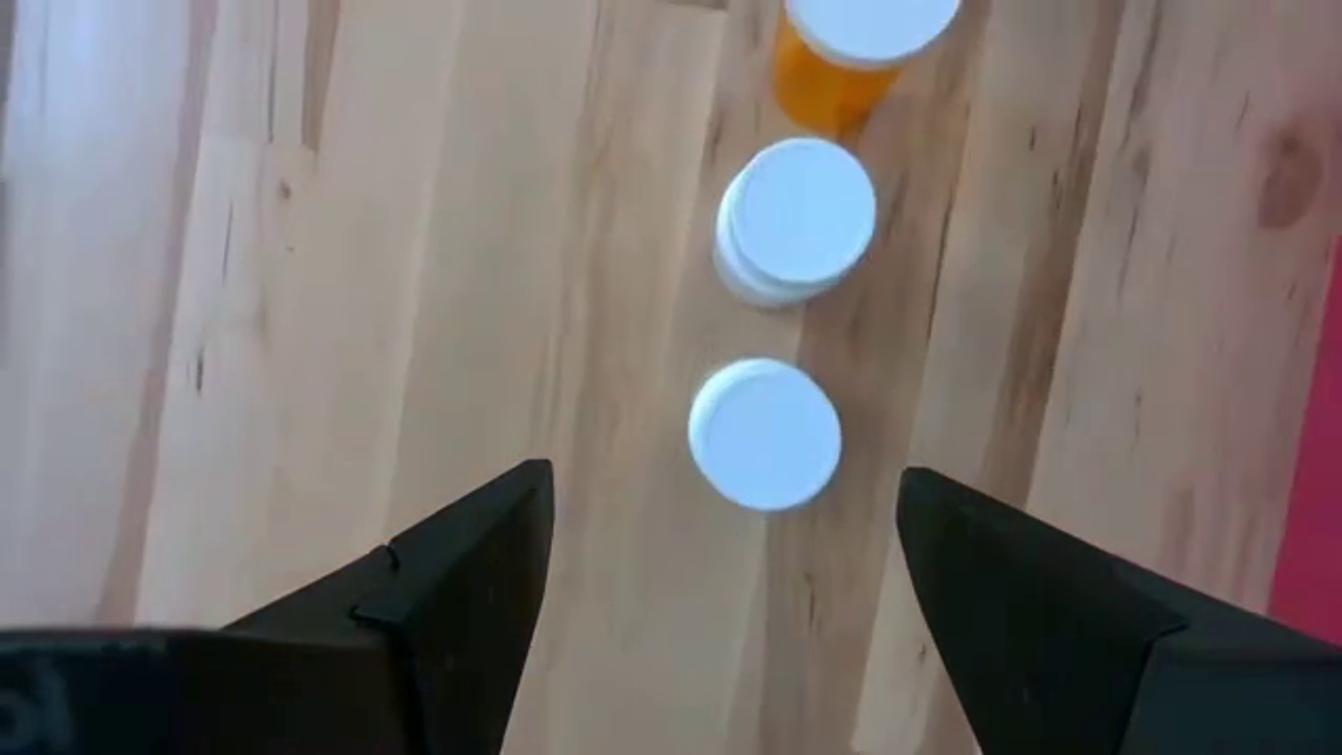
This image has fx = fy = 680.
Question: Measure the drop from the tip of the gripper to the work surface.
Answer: 5.1 inches

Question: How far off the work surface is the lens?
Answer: 9.4 inches

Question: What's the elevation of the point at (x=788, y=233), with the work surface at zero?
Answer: 2.8 inches

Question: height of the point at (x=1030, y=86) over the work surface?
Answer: 0.0 inches

